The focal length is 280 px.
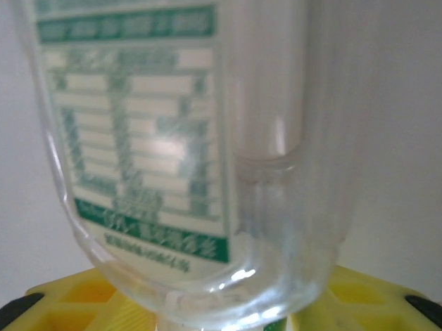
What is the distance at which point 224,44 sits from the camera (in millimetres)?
93

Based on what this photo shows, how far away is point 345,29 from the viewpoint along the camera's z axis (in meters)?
0.074

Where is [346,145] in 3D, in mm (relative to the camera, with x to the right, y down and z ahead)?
(38, -6, 84)

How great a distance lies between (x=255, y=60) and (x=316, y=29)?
2.1 centimetres

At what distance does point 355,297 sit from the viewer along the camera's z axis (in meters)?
0.071

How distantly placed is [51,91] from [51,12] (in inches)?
1.24

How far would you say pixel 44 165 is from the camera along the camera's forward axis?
0.137 metres

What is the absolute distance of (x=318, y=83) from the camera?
84mm

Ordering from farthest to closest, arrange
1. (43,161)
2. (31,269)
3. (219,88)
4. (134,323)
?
(31,269), (43,161), (219,88), (134,323)

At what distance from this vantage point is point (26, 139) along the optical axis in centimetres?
13.7

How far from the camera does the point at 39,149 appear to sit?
0.443 ft

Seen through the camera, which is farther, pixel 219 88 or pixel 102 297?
pixel 219 88

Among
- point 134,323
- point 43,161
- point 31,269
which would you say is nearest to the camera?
point 134,323

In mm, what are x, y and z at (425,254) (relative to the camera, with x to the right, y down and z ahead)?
(62, 27, 83)

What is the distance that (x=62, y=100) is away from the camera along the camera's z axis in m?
0.118

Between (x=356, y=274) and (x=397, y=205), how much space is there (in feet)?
0.083

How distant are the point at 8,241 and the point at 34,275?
0.027 m

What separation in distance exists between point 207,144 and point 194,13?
0.045 metres

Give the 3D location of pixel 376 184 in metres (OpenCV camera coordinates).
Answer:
(0.047, 0.006, 0.083)

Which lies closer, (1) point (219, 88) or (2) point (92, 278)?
(2) point (92, 278)

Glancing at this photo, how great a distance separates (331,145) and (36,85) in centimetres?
12.7

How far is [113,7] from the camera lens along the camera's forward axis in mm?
101

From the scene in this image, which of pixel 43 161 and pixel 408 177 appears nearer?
pixel 408 177
